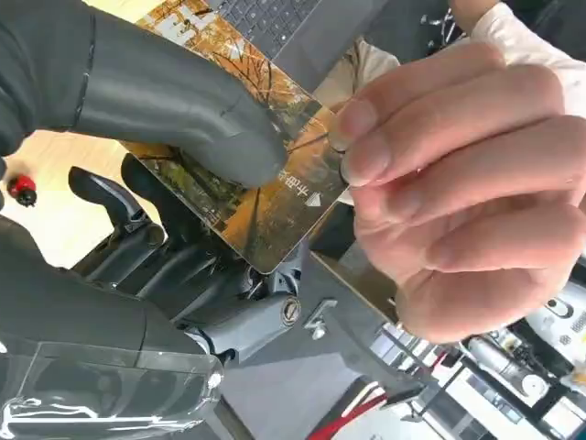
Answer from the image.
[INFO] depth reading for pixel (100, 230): 0.465m
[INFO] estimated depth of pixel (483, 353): 1.662m
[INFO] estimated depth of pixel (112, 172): 0.424m
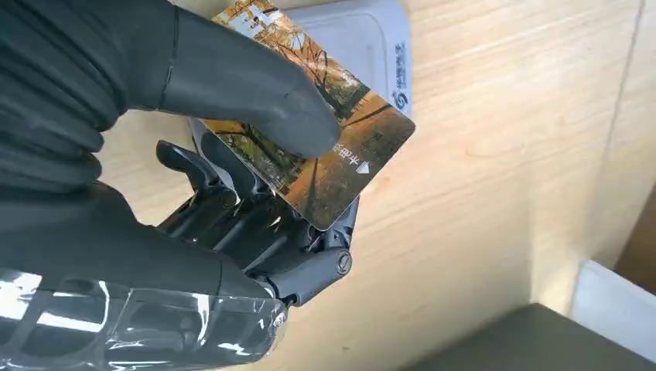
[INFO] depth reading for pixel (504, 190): 0.295m
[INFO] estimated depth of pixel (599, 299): 0.381m
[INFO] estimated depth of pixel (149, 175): 0.194m
